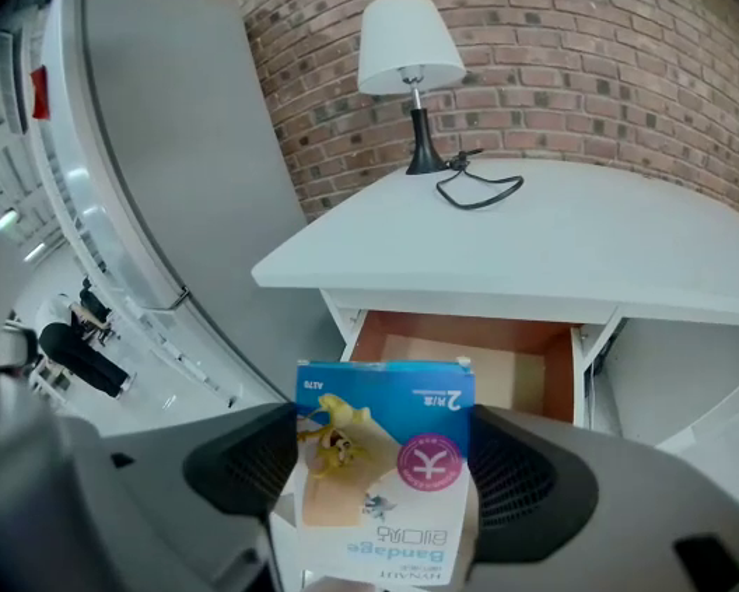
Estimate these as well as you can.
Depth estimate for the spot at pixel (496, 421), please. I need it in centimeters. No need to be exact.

6 cm or so.

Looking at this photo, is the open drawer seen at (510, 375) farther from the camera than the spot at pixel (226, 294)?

no

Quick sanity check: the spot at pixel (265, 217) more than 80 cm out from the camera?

no

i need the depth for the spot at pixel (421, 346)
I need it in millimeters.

The spot at pixel (421, 346) sits about 356 mm away.

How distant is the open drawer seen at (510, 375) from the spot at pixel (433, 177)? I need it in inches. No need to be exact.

Estimated: 15 in.

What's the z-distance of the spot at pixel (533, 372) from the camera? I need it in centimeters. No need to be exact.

The camera is 26 cm from the spot at pixel (533, 372).

